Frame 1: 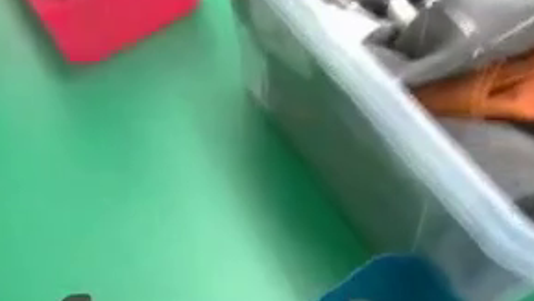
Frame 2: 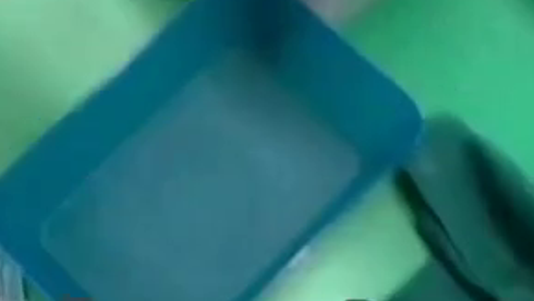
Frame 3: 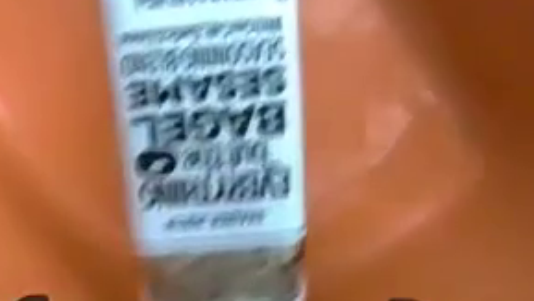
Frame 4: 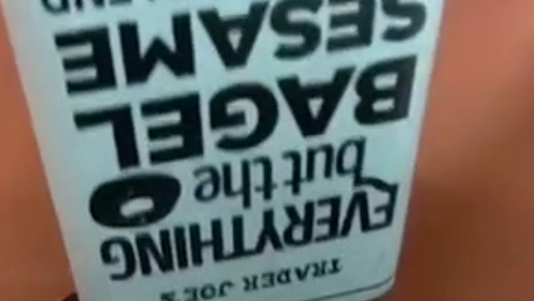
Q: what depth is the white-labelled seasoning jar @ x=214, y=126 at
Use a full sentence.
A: The white-labelled seasoning jar @ x=214, y=126 has a depth from the camera of 2.6 in.
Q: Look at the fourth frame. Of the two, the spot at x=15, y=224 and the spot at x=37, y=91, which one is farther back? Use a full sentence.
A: Of the spot at x=15, y=224 and the spot at x=37, y=91, the one farther from the camera is the spot at x=15, y=224.
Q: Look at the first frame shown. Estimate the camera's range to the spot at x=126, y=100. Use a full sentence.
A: The photo places the spot at x=126, y=100 at a depth of 16.4 in.
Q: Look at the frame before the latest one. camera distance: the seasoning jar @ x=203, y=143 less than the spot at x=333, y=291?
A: yes
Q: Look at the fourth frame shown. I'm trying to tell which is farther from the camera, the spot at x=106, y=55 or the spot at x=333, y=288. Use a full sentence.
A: Between the spot at x=106, y=55 and the spot at x=333, y=288, the object deeper in the scene is the spot at x=333, y=288.
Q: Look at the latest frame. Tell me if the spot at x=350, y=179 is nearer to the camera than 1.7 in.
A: no
